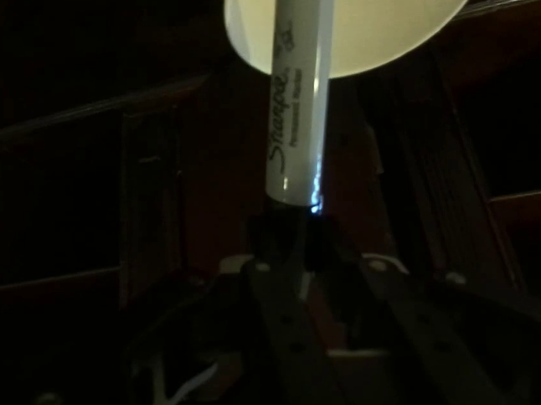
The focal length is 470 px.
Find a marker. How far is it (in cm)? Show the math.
Location: (302, 83)
Edge pixels: (271, 78), (328, 81)
Apparent span = sqrt((328 - 271)^2 + (81 - 78)^2) = 57 px
Physical span ≈ 1.7 cm
Depth = focal length * physical span / apparent span = 470 * 1.7 / 57 = 14.0 cm
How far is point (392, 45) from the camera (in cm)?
18.7
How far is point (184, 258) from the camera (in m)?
0.326
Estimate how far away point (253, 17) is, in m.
0.188
